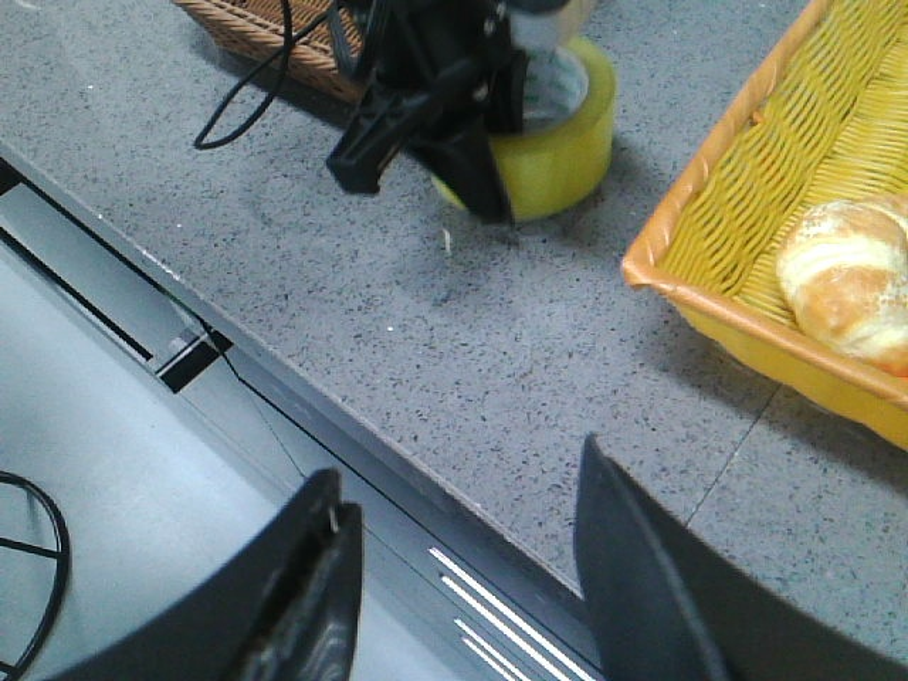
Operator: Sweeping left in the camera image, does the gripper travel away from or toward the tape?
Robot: away from
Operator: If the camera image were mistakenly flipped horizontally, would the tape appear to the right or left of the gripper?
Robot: left
